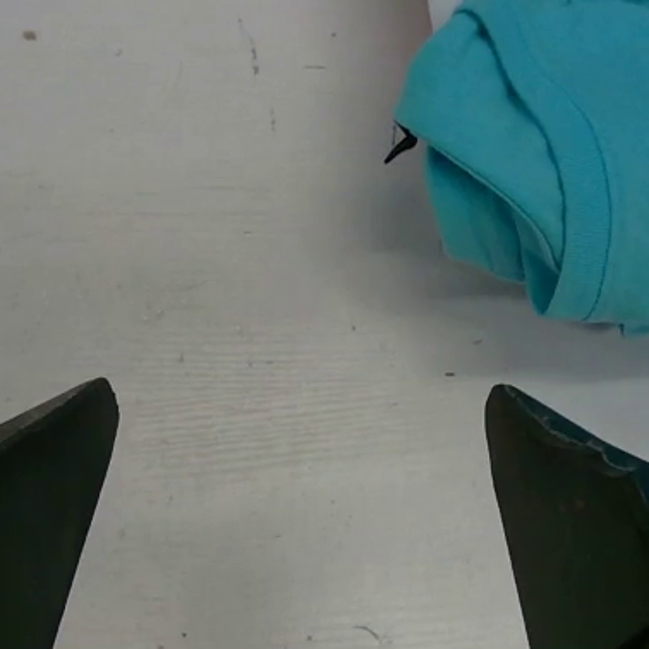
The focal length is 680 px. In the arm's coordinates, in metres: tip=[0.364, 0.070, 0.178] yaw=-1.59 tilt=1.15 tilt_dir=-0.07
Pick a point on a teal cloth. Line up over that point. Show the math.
Teal cloth: pixel (622, 169)
Spot straight below the gripper: (270, 453)
Gap right in the image ≈ 0.111 m
Gap up in the image ≈ 0.088 m
Image right, in the arm's axes = (cos(yaw), sin(yaw)) = (cos(-1.59), sin(-1.59)) = (-0.019, -1.000)
Image up, in the arm's axes = (-sin(yaw), cos(yaw)) = (1.000, -0.019)
Move = gap right × image right + gap up × image up = 0.111 × (-0.019, -1.000) + 0.088 × (1.000, -0.019) = (0.086, -0.113) m
New position = tip + move = (0.364, 0.070) + (0.086, -0.113) = (0.450, -0.043) m
Distance to move = √(0.086² + (-0.113)²) = 0.142 m
Lined up to begin with (within 0.02 m)? 0.142 ≥ 0.02, so no
